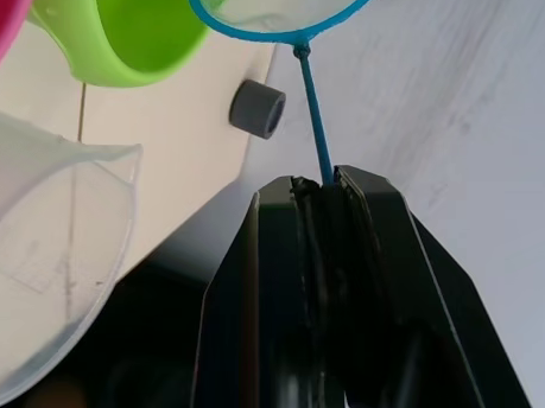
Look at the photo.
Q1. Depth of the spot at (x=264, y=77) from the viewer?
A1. 59.4 centimetres.

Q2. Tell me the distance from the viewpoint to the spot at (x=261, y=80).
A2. 58.3 centimetres.

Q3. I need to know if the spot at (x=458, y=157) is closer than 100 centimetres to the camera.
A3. Yep.

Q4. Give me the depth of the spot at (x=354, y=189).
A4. 7.7 centimetres.

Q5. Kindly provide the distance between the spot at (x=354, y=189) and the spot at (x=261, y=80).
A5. 53.0 centimetres.

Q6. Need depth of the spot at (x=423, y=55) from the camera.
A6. 55.7 centimetres.

